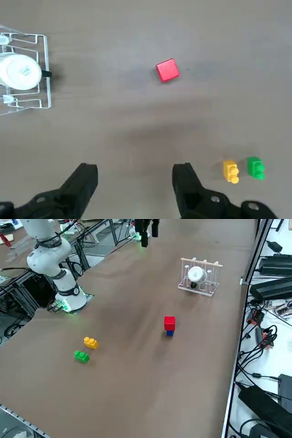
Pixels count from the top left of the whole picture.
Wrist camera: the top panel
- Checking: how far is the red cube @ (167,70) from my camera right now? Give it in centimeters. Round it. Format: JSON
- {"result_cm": 46}
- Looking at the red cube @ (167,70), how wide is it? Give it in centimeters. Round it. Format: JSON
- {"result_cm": 5}
